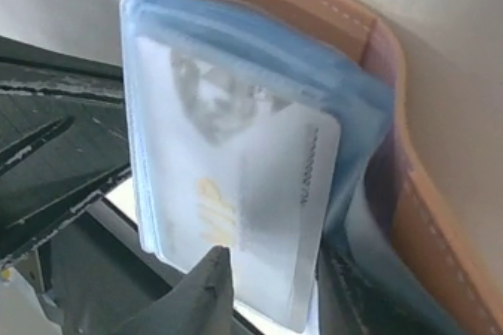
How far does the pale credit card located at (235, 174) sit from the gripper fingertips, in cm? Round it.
2cm
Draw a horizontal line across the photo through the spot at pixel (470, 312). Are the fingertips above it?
yes
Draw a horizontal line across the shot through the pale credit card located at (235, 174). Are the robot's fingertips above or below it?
below
